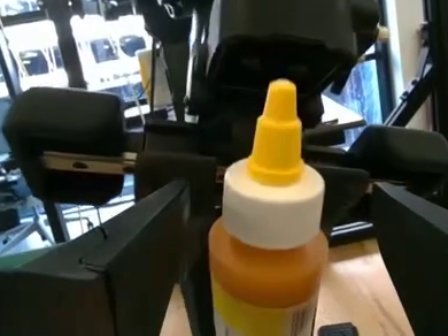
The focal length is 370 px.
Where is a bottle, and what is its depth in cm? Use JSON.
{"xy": [268, 243], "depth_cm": 9.4}
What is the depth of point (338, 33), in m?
0.127
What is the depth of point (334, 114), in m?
1.073
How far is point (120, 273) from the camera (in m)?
0.064
